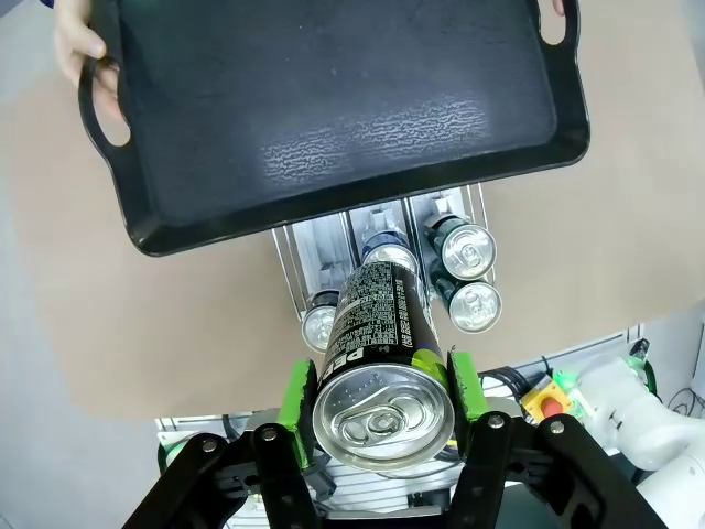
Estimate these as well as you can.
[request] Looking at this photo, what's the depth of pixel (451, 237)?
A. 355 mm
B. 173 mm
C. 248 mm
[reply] A. 355 mm
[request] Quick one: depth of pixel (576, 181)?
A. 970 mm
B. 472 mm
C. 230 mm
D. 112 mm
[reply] B. 472 mm
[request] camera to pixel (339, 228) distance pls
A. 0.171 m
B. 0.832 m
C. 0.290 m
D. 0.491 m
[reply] D. 0.491 m
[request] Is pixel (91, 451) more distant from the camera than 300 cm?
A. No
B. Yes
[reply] A. No
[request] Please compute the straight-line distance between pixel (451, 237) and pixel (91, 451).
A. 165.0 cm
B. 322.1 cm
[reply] A. 165.0 cm
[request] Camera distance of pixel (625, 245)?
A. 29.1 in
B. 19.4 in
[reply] B. 19.4 in
